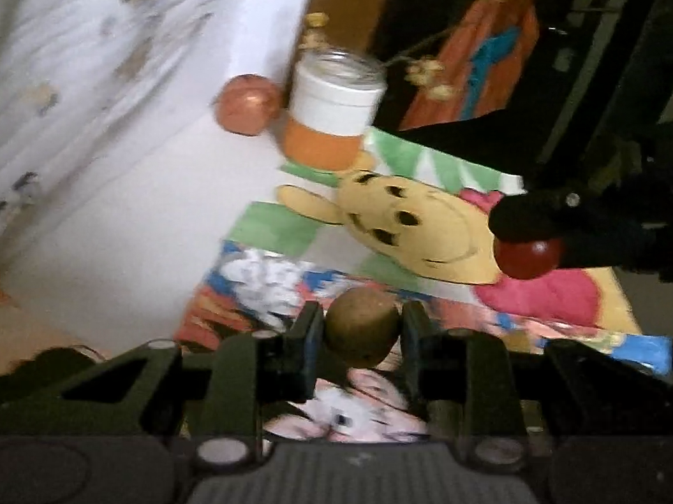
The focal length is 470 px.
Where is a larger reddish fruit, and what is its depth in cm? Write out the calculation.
Pixel: (247, 106)
Edges: (240, 135), (255, 75)
Apparent size = sqrt((255 - 240)^2 + (135 - 75)^2) = 62 px
Actual size: about 6.4 cm
Distance = focal length * actual size / apparent size = 470 * 6.4 / 62 = 48.5 cm
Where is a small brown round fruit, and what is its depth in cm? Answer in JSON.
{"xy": [362, 327], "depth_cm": 13.0}
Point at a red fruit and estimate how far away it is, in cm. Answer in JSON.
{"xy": [527, 257], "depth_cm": 17.7}
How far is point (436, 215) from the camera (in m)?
0.463
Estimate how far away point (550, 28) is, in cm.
127.4
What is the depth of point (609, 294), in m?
0.439
